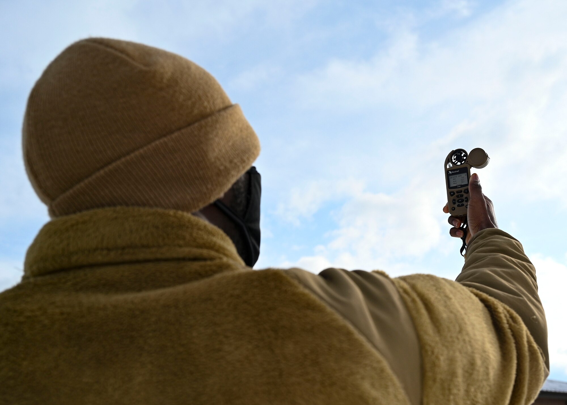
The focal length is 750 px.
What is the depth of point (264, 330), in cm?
66.9
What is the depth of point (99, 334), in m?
0.677
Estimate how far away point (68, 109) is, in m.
0.777
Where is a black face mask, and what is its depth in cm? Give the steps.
Position in the image: (248, 219)
Opposite edges: (248, 266), (250, 167)
Size in the image = sqrt((250 - 248)^2 + (266 - 167)^2) = 99 px
Physical size: about 11.1 cm
Distance = focal length * physical size / size in the image = 750 * 11.1 / 99 = 84.1 cm
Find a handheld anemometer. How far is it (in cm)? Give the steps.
Position in the image: (461, 181)
Opposite edges: (461, 254), (464, 149)
Size in the image = sqrt((464 - 461)^2 + (254 - 149)^2) = 105 px
Physical size: about 18.0 cm
Distance = focal length * physical size / size in the image = 750 * 18.0 / 105 = 128.6 cm
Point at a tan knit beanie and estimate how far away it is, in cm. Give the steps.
Position in the image: (131, 131)
Opposite edges: (23, 121), (258, 143)
Size in the image = sqrt((258 - 23)^2 + (143 - 121)^2) = 236 px
Physical size: about 24.4 cm
Distance = focal length * physical size / size in the image = 750 * 24.4 / 236 = 77.5 cm
